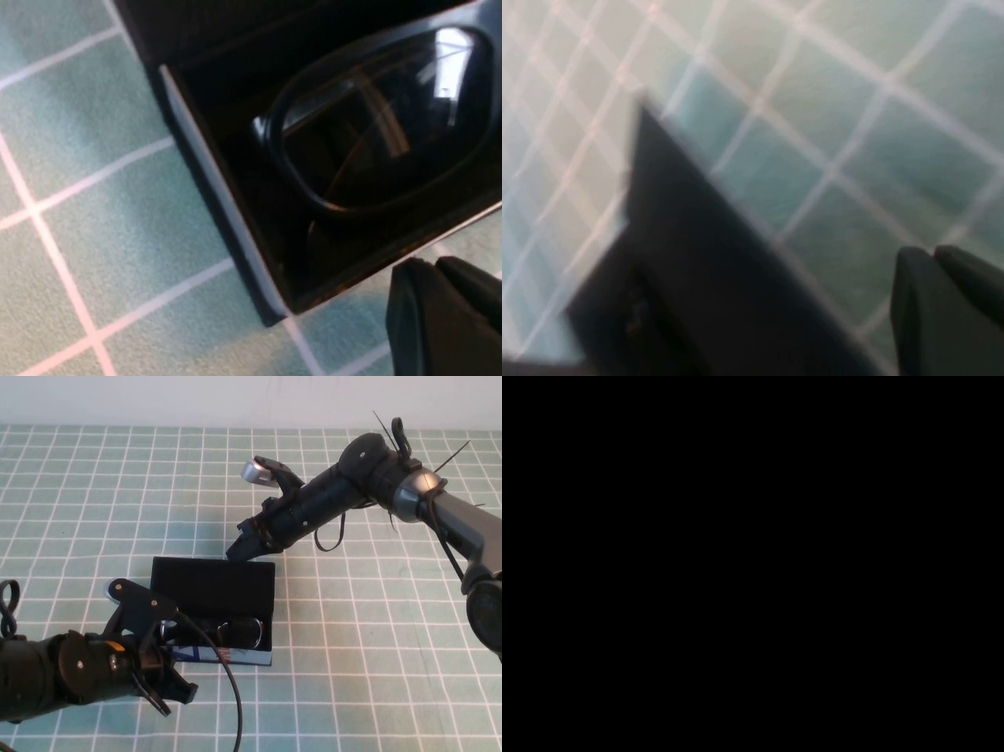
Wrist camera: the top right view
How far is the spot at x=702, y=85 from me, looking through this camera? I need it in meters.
0.299 meters
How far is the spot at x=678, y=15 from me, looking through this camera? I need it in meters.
0.323 meters
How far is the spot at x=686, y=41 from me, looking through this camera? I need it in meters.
0.314 meters
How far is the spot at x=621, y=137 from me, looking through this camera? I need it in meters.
0.345 meters
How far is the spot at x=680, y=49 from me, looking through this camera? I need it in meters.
0.317 meters
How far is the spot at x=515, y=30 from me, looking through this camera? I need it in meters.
0.477 meters
